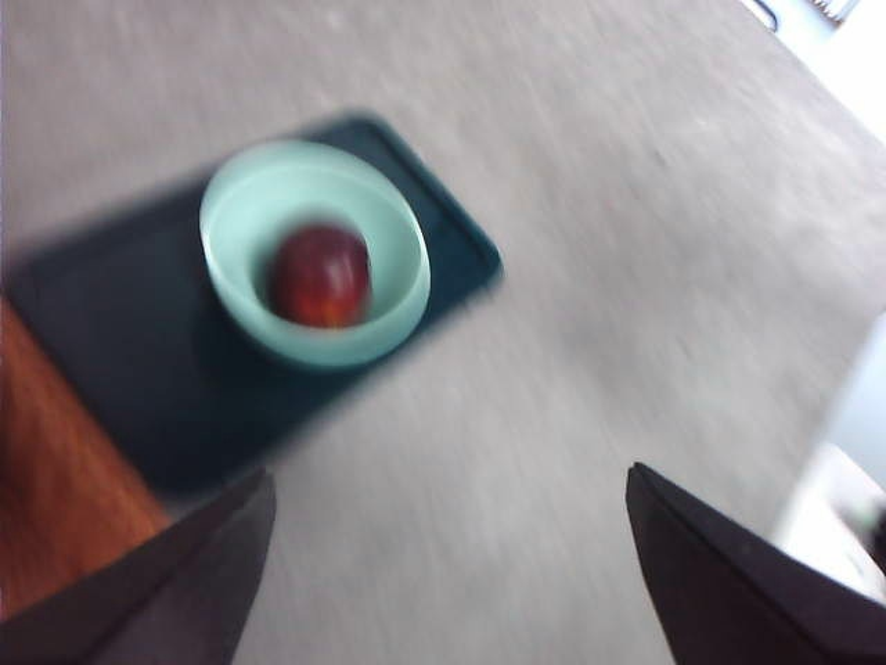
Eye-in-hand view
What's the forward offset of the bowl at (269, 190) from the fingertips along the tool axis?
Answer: 0.27m
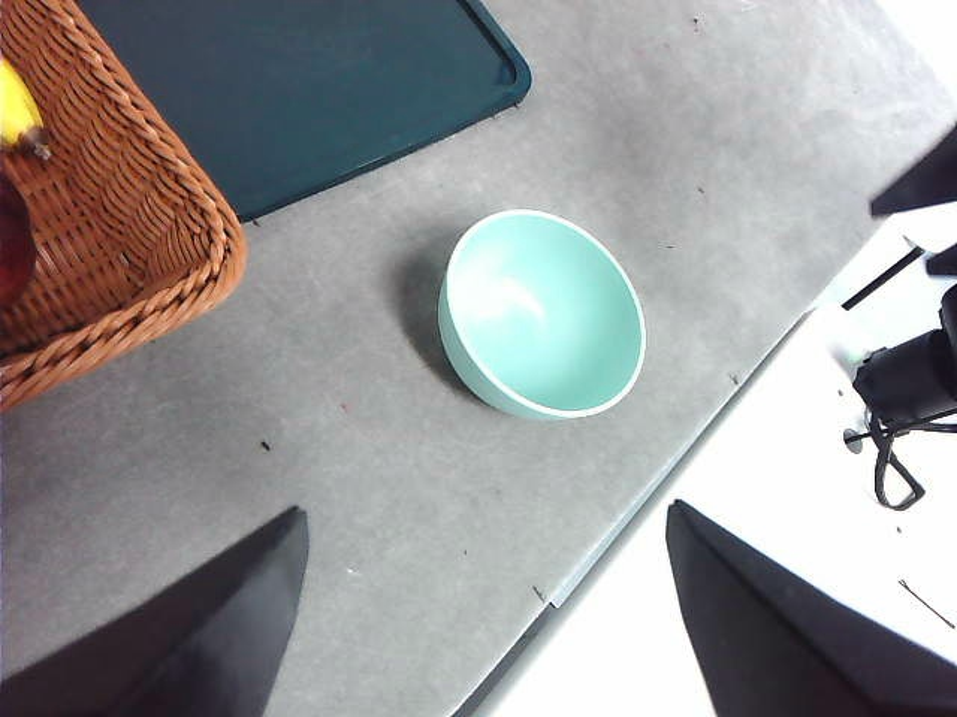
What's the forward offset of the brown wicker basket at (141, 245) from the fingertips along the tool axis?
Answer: 0.21m
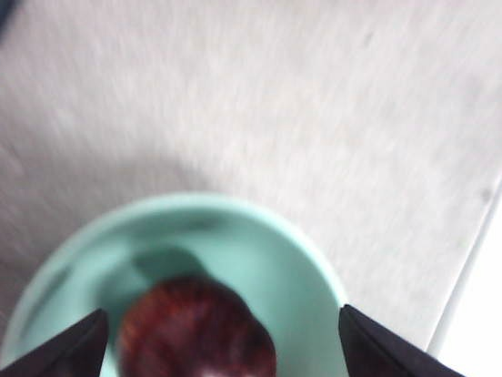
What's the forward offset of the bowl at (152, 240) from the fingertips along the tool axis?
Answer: 0.06m
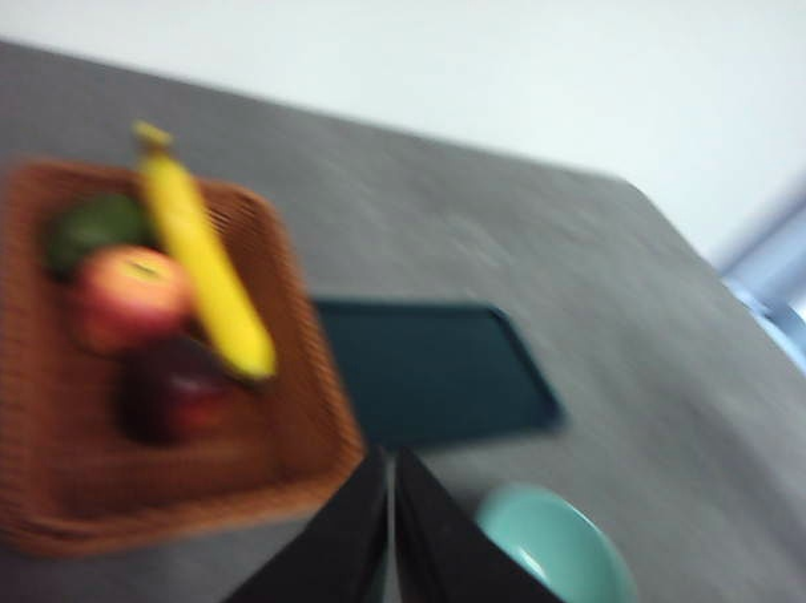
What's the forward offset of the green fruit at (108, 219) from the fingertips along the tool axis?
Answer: 0.31m
